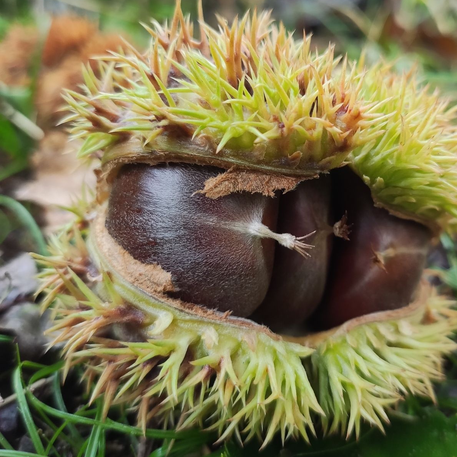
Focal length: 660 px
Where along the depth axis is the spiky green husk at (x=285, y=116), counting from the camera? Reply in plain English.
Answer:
0.100 m.
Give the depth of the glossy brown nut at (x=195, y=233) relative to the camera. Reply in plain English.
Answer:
The depth is 0.101 m.
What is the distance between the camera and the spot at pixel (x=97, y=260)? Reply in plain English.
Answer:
It's about 0.106 m away.
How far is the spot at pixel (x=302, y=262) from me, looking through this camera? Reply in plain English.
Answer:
Its depth is about 0.109 m.
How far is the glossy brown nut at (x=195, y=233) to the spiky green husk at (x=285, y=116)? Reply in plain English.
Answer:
Just about 0.022 m.
